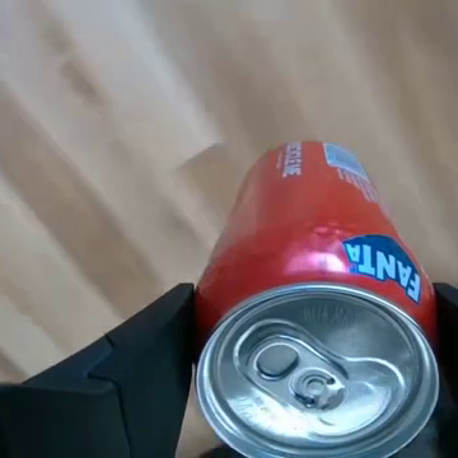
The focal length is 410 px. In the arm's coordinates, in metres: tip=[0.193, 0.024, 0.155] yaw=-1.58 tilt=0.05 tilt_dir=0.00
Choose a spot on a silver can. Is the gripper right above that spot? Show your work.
Silver can: at (317, 368)
Going straight down, the gripper lands at: (323, 300)
Offset right in the picture ≈ -0.003 m
Offset up in the picture ≈ -0.004 m
Picture right, in the arm's axes = (cos(yaw), sin(yaw)) = (cos(-1.58), sin(-1.58)) = (-0.009, -1.000)
Picture up, in the arm's axes = (-sin(yaw), cos(yaw)) = (1.000, -0.009)
Move = offset right · picture right + offset up · picture up = -0.003 · (-0.009, -1.000) + (-0.004) · (1.000, -0.009) = (-0.004, 0.003) m
Target = tip + move = (0.193, 0.024) + (-0.004, 0.003) = (0.189, 0.027) m
Length of the move = √((-0.004)² + 0.003²) = 0.005 m
Lined up (within 0.02 m)? 0.005 < 0.02, so yes
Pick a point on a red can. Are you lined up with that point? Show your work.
Red can: at (322, 241)
Going straight down, the gripper lands at: (323, 300)
Offset right in the picture ≈ -0.002 m
Offset up in the picture ≈ 0.022 m
Picture right, in the arm's axes = (cos(yaw), sin(yaw)) = (cos(-1.58), sin(-1.58)) = (-0.009, -1.000)
Picture up, in the arm's axes = (-sin(yaw), cos(yaw)) = (1.000, -0.009)
Move = offset right · picture right + offset up · picture up = -0.002 · (-0.009, -1.000) + 0.022 · (1.000, -0.009) = (0.022, 0.002) m
Target = tip + move = (0.193, 0.024) + (0.022, 0.002) = (0.215, 0.026) m
Length of the move = √(0.022² + 0.002²) = 0.022 m
Lined up (within 0.02 m)? 0.022 ≥ 0.02, so no
